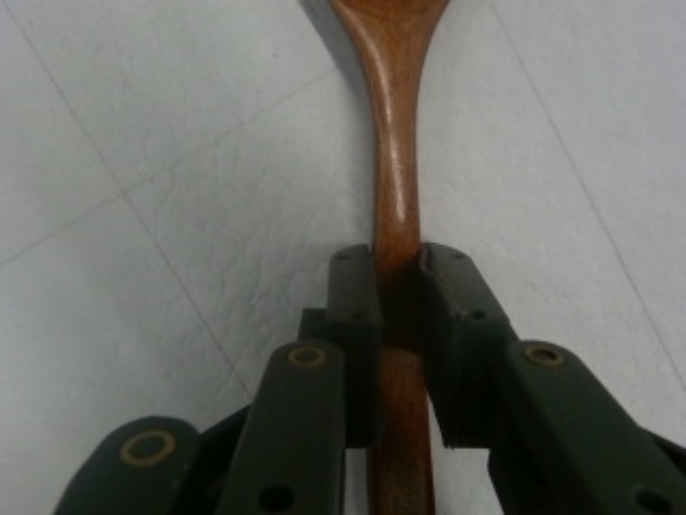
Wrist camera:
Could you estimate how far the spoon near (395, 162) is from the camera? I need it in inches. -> It's roughly 3.5 inches from the lens.
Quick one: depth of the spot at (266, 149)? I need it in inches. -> Looks like 4.1 inches.
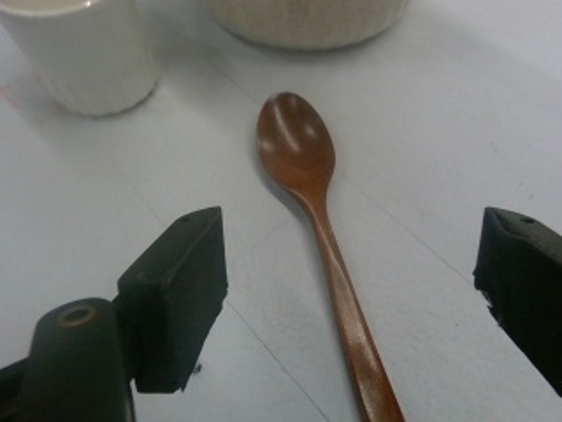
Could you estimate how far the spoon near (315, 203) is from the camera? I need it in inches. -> It's roughly 7.8 inches from the lens.
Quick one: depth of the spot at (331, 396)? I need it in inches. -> Looks like 6.2 inches.
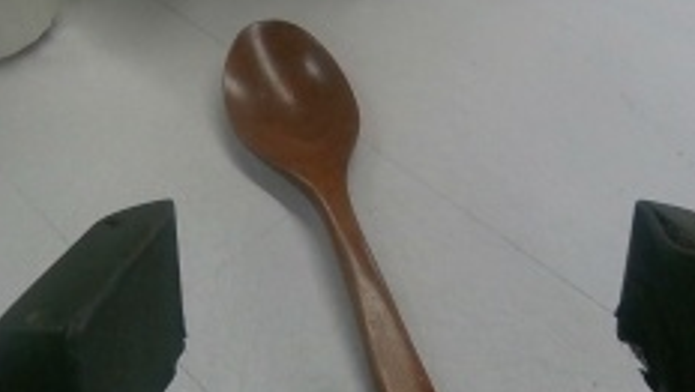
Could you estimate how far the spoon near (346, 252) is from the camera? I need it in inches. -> It's roughly 7.2 inches from the lens.
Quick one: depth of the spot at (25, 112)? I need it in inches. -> Looks like 8.6 inches.
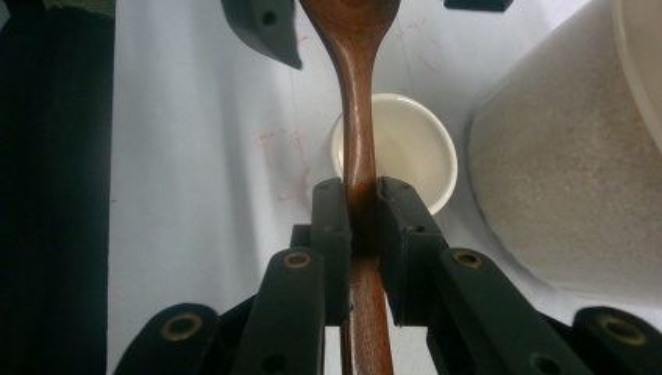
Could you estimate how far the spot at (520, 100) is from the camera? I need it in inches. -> It's roughly 7.4 inches from the lens.
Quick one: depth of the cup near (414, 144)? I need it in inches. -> Looks like 7.0 inches.
